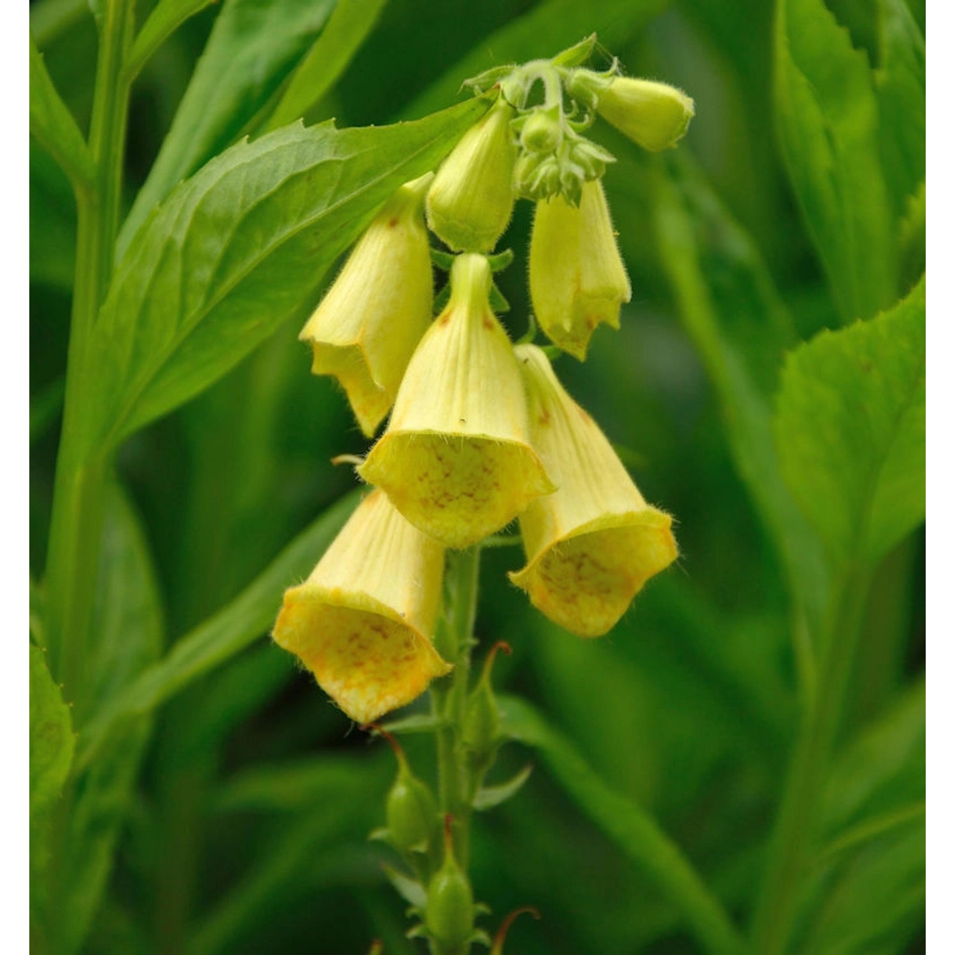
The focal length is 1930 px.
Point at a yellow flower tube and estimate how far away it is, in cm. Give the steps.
Position in the image: (458, 423)
Endpoints: (450, 546), (470, 254)
Apparent size = √((470 − 450)² + (546 − 254)²) = 293 px
True size ≈ 3.9 cm
Distance from the camera = focal length × true size / apparent size = 1930 × 3.9 / 293 = 25.7 cm
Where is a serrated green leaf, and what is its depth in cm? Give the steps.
Position in the image: (242, 258)
Endpoints: (84, 427), (479, 100)
Apparent size = √((479 − 84)² + (427 − 100)²) = 513 px
True size ≈ 6.9 cm
Distance from the camera = focal length × true size / apparent size = 1930 × 6.9 / 513 = 26.0 cm
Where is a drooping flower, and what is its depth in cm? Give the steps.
Position in the image: (584, 517)
Endpoints: (533, 345), (607, 628)
Apparent size = √((607 − 533)² + (628 − 345)²) = 293 px
True size ≈ 4.1 cm
Distance from the camera = focal length × true size / apparent size = 1930 × 4.1 / 293 = 27.0 cm
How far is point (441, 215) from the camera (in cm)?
25.5
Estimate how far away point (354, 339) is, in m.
0.27
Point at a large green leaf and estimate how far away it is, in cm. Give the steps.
Position in the image: (736, 353)
Endpoints: (683, 162), (813, 621)
Apparent size = √((813 − 683)² + (621 − 162)²) = 477 px
True size ≈ 8.8 cm
Distance from the camera = focal length × true size / apparent size = 1930 × 8.8 / 477 = 35.6 cm
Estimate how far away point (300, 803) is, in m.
0.40
